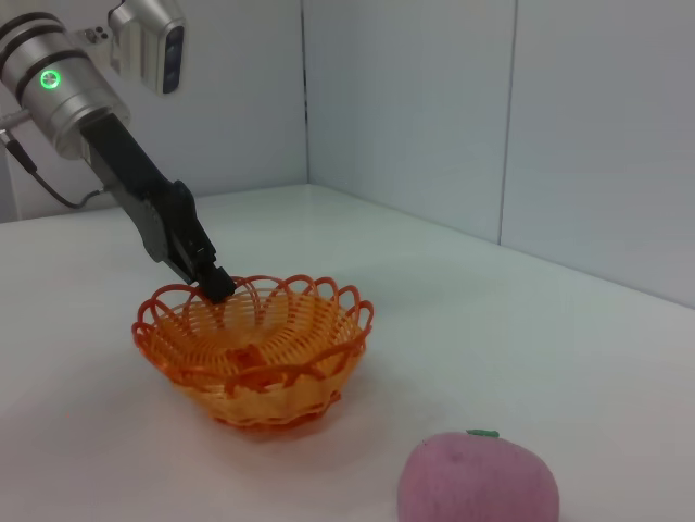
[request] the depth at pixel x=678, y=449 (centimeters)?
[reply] Depth: 33.6 centimeters.
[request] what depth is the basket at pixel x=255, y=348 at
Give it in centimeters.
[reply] Depth: 42.3 centimeters.
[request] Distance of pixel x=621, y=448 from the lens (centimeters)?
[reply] About 33.8 centimeters from the camera.
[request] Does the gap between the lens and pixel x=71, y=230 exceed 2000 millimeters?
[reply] No
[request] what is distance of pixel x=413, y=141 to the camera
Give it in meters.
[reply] 0.771 meters or so.
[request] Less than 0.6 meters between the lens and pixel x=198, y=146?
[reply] No
